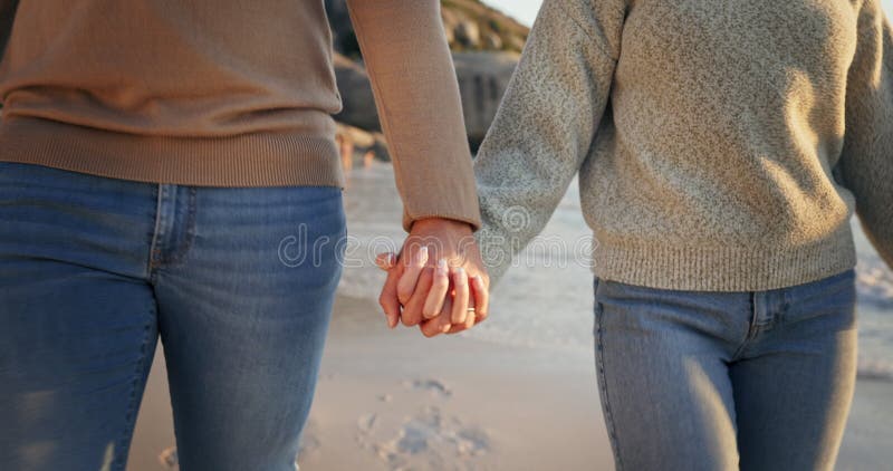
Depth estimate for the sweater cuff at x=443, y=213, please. approximately 1.38 meters
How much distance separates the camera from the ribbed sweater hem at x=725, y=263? approximately 1.54 meters
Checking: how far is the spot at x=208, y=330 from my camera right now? approximately 1.33 meters
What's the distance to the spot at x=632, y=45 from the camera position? approximately 1.57 meters
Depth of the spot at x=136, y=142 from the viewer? approximately 1.31 meters
